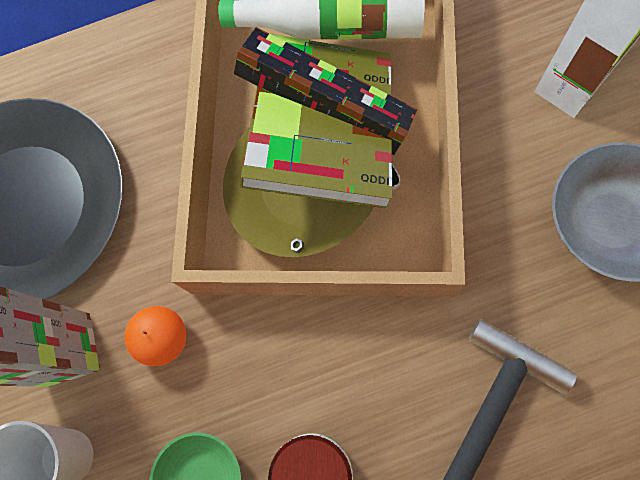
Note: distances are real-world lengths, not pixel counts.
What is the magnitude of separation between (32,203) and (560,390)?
0.645 metres

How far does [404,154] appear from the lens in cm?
70.1

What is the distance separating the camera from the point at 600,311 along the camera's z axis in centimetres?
64.0

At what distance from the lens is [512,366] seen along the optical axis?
60.9cm

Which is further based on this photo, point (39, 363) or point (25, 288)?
point (25, 288)

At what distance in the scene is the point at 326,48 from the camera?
68.8 cm

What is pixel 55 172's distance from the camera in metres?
0.729

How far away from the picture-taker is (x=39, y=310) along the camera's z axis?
0.570 metres

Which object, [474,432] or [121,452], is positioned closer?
[474,432]

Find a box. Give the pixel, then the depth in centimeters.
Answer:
(321,87), 61.1 centimeters

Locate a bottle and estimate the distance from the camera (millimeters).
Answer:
(328, 17), 650 millimeters

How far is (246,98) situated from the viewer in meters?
0.736

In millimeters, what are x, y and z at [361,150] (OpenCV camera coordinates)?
(43, -93, 608)

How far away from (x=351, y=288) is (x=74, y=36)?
1.678ft

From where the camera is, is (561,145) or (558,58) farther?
(561,145)

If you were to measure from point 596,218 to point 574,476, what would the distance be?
10.97 inches

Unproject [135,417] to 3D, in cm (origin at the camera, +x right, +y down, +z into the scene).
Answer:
(-20.4, 19.6, 64.8)

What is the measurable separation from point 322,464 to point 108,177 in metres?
0.413

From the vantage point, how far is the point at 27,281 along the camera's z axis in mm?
687
